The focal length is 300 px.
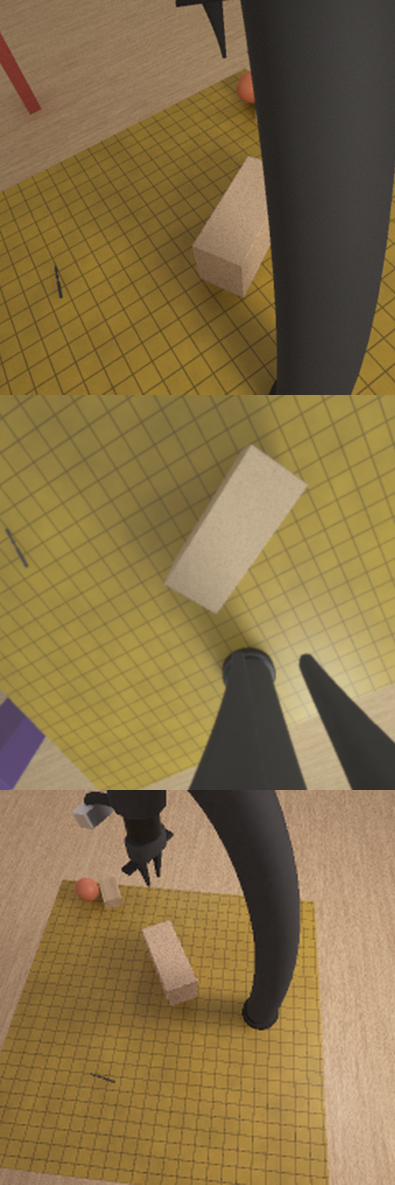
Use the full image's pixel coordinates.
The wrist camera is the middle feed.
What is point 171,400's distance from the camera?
37.6cm

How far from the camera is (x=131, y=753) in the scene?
611mm

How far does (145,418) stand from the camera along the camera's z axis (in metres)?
0.386

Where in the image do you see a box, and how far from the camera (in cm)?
(233, 529), 33.7 cm

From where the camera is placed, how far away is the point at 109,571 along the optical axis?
46.9cm

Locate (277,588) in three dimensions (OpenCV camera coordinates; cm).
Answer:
(12.7, -0.8, 46.6)

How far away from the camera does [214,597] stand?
1.213 ft

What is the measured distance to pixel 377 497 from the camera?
0.407 meters

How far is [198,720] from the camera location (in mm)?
573

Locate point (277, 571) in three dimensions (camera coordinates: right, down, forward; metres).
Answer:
(0.124, -0.033, 0.456)

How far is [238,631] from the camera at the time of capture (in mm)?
498
